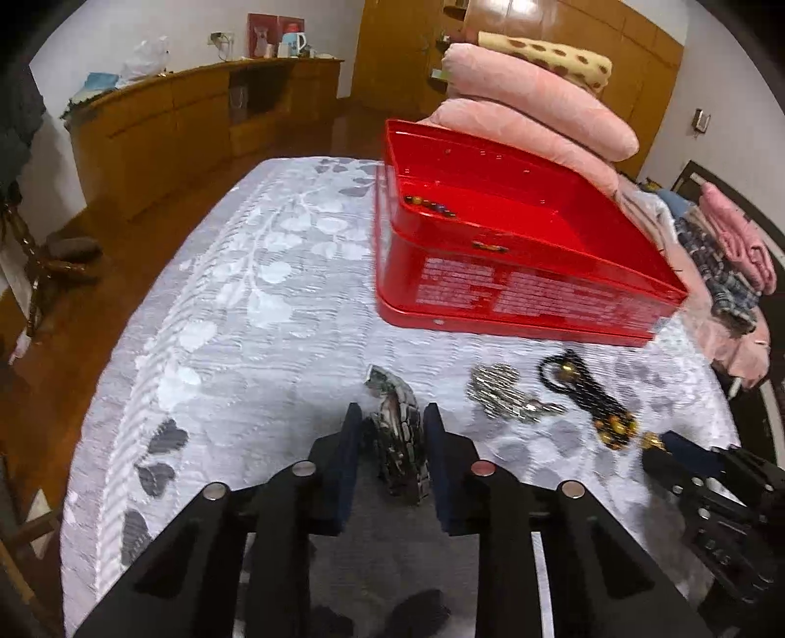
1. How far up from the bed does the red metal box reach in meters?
0.068 meters
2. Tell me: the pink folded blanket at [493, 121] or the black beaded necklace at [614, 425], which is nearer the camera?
the black beaded necklace
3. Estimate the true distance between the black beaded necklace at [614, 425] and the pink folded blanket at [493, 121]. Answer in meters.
0.881 meters
